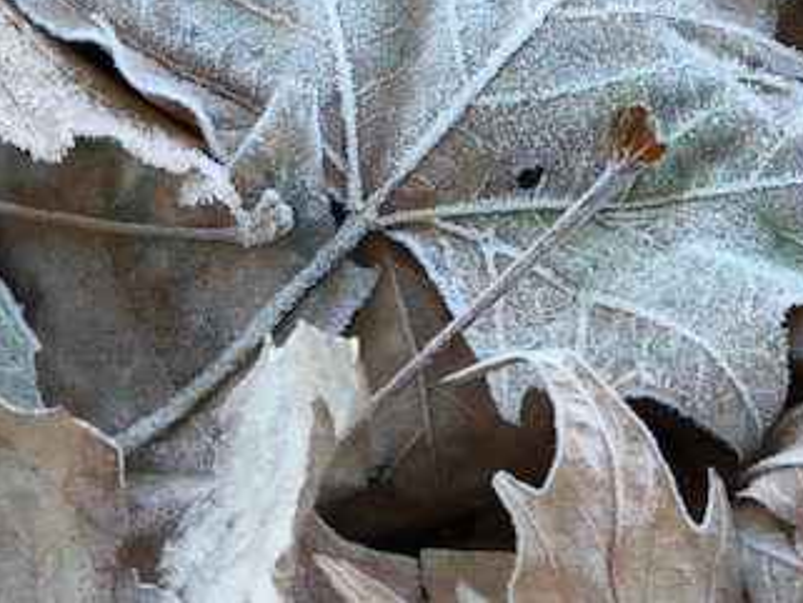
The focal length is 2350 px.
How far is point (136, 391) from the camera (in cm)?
34.4
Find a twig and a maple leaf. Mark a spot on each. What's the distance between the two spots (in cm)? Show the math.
Twig: pixel (571, 218), depth: about 33.4 cm
Maple leaf: pixel (516, 83), depth: about 35.0 cm
Difference across the image: about 2.0 cm
Depth difference = 35.0 - 33.4 = 1.6 cm
Straight-line distance = sqrt(difference across the image^2 + depth difference^2) = sqrt(2.0^2 + 1.6^2) = 2.6 cm
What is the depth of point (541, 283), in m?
0.340
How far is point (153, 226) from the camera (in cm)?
34.7
